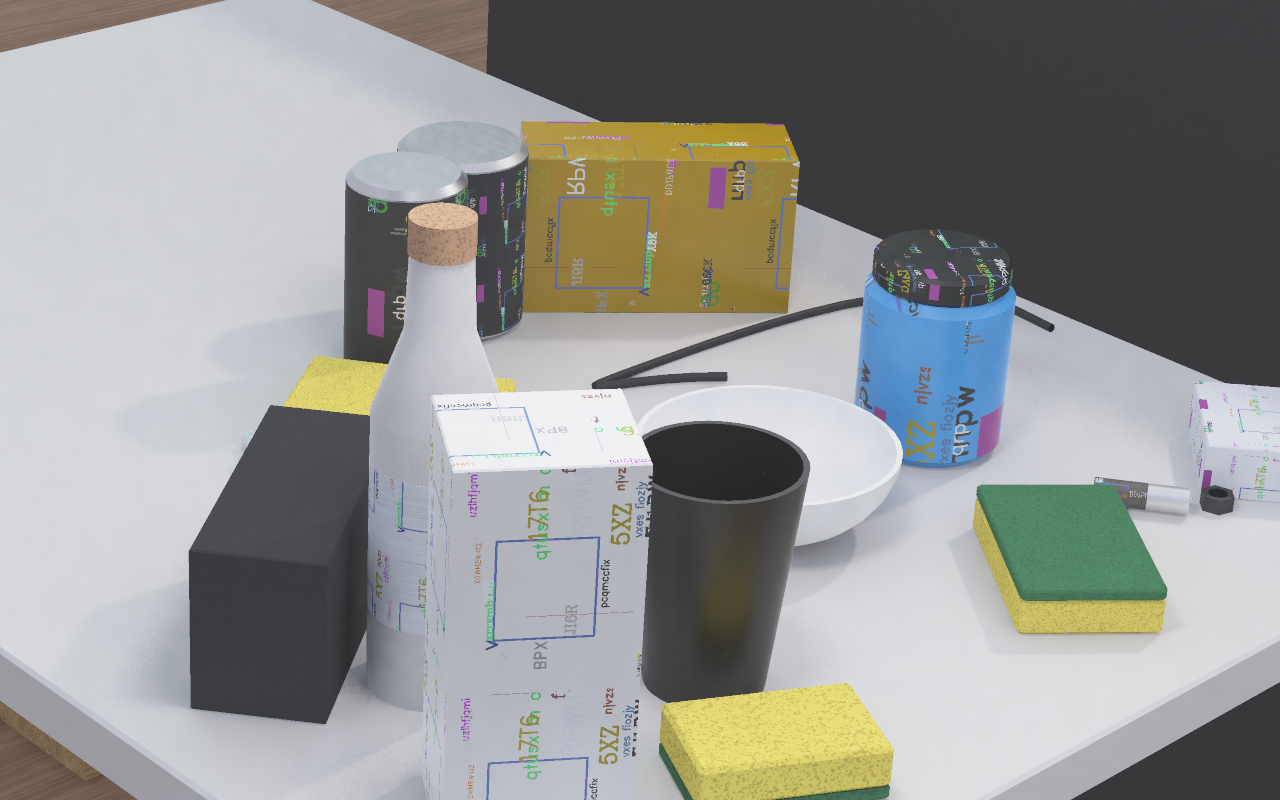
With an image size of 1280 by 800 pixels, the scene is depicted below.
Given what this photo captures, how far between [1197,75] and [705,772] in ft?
2.749

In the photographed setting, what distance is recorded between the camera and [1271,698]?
209.1cm

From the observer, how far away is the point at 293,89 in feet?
6.940

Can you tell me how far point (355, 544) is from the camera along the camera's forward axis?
1410mm

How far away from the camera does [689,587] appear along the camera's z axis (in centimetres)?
137.7

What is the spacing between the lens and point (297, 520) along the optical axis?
138.4 centimetres

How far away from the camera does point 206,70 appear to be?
214.0 cm

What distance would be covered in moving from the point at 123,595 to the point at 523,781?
0.951 ft

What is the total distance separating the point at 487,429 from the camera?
1.244 metres

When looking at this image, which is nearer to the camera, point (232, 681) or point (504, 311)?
point (232, 681)

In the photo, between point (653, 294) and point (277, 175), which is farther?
point (277, 175)

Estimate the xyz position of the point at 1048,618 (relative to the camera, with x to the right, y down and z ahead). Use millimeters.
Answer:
(197, 105, 1486)

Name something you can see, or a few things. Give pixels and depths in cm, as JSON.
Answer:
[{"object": "sponge", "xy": [1068, 559], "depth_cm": 150.9}]

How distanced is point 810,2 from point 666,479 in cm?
87.2

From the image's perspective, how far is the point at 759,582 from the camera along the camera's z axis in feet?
4.531

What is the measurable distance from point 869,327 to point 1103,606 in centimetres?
22.5

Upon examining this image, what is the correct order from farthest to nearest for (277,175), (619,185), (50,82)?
(50,82) > (277,175) > (619,185)

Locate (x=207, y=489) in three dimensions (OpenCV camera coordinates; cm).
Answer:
(-22.2, 4.6, 158.2)
